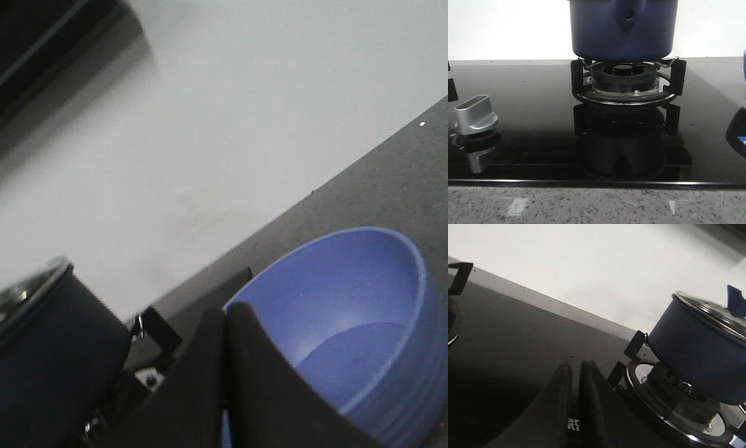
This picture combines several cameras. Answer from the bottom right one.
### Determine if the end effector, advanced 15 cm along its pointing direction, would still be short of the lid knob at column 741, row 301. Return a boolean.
True

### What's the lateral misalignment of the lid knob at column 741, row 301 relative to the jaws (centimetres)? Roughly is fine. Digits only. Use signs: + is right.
+22

